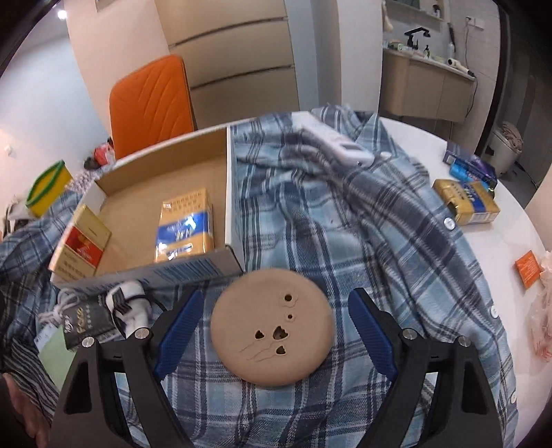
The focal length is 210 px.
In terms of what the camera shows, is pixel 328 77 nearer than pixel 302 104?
Yes

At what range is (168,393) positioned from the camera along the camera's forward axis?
0.355 feet

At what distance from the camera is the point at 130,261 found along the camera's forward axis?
0.602ft

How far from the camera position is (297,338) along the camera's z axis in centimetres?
11.4

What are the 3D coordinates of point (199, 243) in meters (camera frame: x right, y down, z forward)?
(-0.060, 0.009, 0.159)

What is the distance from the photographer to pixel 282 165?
22.6cm

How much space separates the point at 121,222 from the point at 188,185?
103 mm

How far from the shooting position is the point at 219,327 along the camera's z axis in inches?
4.76

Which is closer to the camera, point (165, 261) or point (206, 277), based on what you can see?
point (165, 261)

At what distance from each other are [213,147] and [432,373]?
1.044 feet

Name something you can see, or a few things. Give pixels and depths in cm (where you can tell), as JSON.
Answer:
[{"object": "round tan disc", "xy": [273, 324], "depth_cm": 12.1}, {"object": "orange card", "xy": [528, 269]}, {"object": "blue plaid shirt", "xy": [345, 224], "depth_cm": 17.2}]

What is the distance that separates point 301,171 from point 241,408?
0.717 ft

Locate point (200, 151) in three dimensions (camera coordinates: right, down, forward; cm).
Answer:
(-9.8, -10.6, 25.2)

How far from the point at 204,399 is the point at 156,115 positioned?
618 millimetres

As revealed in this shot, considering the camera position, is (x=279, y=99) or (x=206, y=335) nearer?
(x=206, y=335)

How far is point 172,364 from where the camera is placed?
66 mm

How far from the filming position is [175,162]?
10.03 inches

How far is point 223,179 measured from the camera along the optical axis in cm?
23.5
